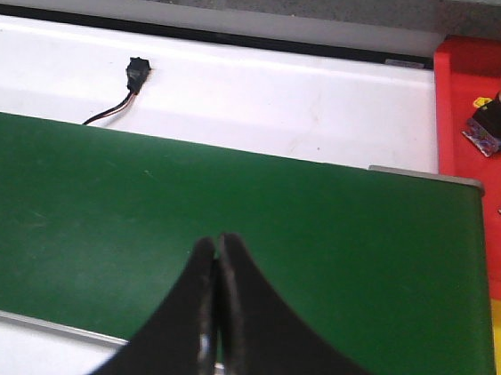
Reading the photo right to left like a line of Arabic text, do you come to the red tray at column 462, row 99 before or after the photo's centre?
before
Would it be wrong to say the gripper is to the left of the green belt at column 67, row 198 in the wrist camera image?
yes
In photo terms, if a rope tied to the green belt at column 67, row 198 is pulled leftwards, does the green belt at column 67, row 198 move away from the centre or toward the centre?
away from the centre
